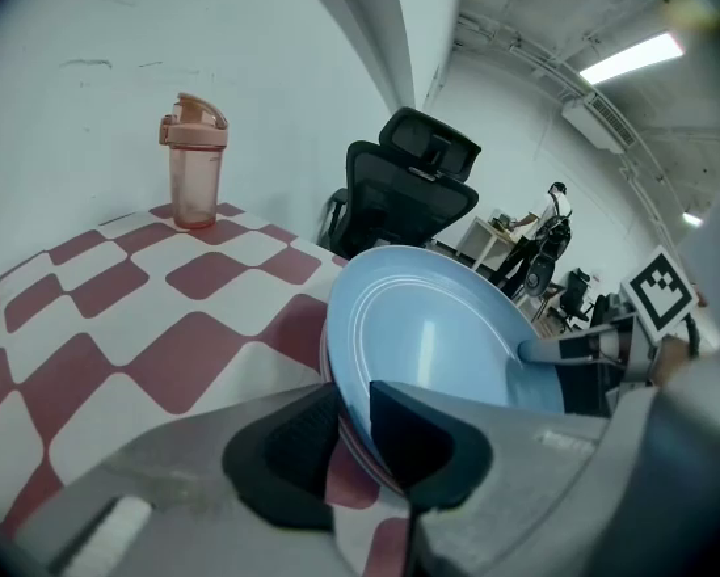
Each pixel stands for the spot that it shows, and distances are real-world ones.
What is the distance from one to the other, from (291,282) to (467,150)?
0.66 meters

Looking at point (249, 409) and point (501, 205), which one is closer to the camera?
point (249, 409)

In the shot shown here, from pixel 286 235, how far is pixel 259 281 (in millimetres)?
135

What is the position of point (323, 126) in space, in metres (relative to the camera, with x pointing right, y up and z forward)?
(-0.138, 0.644, 0.635)

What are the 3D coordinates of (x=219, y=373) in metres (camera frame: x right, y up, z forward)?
(-0.102, -0.064, 0.120)

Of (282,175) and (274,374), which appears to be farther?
(282,175)

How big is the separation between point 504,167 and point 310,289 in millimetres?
3490

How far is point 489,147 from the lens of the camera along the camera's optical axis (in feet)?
7.22

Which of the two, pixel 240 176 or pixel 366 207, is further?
pixel 366 207

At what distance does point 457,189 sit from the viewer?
60.6cm

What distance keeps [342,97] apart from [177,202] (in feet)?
2.74

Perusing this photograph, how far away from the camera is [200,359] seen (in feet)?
0.39

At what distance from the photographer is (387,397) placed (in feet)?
0.28

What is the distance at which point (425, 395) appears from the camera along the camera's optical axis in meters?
0.08

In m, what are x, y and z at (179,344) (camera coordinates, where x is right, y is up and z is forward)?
(-0.142, -0.046, 0.119)

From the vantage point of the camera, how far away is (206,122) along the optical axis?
0.532 ft

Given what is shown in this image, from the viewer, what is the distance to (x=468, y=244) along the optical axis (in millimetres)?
2997

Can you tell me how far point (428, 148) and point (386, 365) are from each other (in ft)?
2.01

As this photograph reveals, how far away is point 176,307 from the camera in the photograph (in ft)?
0.46

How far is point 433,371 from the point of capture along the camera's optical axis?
0.545ft

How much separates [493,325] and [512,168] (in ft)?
11.28

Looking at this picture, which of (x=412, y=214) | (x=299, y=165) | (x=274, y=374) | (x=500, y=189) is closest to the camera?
(x=274, y=374)

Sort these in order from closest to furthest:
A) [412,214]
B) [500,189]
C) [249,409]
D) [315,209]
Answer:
[249,409], [412,214], [315,209], [500,189]
